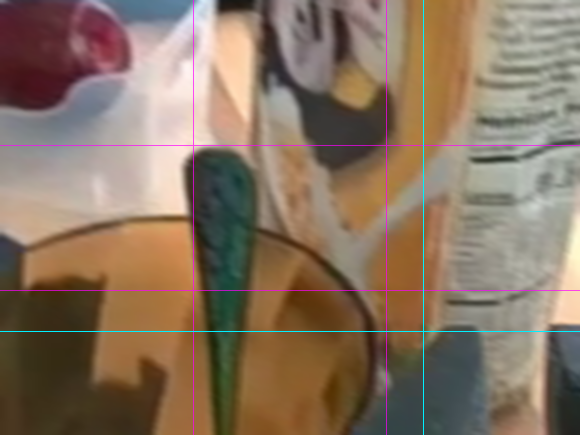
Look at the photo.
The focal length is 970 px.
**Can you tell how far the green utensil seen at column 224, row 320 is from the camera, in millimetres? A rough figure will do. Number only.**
235

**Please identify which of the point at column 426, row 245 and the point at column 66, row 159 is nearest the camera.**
point at column 426, row 245

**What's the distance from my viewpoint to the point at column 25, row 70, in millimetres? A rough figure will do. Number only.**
518

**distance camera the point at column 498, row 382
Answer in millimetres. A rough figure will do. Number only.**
383

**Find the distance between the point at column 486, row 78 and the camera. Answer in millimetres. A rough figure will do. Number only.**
307

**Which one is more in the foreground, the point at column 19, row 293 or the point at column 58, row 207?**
point at column 19, row 293

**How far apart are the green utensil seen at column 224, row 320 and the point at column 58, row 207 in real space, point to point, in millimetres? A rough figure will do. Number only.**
287

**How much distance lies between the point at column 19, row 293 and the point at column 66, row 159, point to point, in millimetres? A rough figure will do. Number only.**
268

